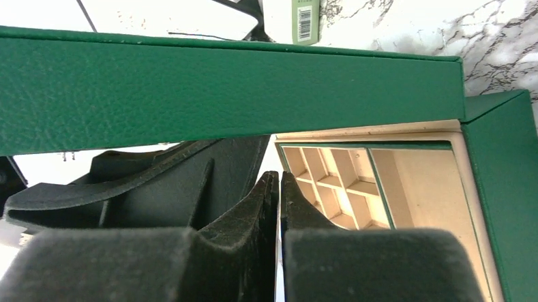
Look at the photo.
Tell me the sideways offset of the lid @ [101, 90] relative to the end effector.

44 millimetres left

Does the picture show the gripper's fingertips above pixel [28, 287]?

yes

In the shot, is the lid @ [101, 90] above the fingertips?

yes

